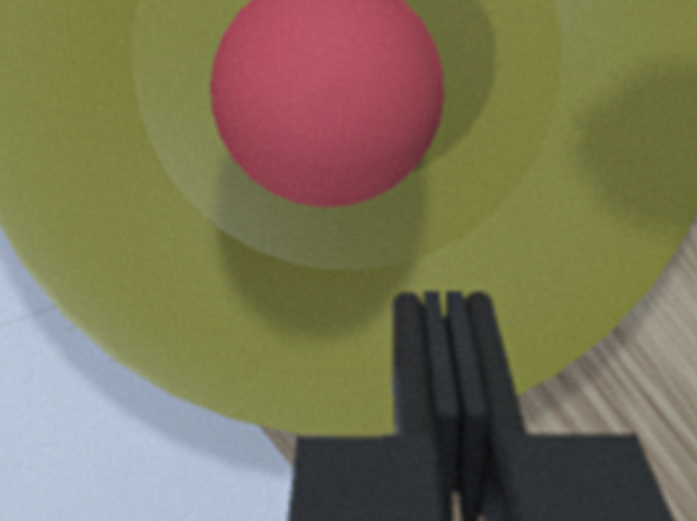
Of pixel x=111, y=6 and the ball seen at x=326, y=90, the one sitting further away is pixel x=111, y=6.
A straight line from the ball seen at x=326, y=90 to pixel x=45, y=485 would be 17.2 cm long.
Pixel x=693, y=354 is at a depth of 29.5 cm.
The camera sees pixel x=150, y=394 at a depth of 30.1 cm.
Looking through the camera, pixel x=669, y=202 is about 27.4 cm away.
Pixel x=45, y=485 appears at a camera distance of 30.5 cm.
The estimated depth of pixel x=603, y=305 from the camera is 27.8 cm.
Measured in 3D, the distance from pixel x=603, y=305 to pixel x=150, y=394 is 14.9 cm.
